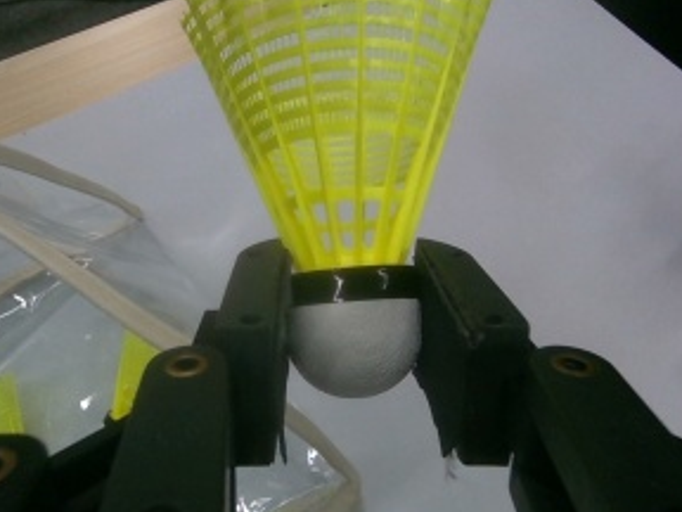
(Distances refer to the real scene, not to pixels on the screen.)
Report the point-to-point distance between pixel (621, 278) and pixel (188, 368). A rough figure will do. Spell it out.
Forty-six centimetres
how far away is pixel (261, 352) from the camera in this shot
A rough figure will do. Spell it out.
Seven centimetres
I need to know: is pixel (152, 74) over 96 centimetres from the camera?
No
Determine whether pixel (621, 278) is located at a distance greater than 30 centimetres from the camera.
Yes
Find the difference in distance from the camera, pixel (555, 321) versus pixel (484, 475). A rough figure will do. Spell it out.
Six centimetres
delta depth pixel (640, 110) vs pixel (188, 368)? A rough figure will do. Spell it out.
Forty-seven centimetres
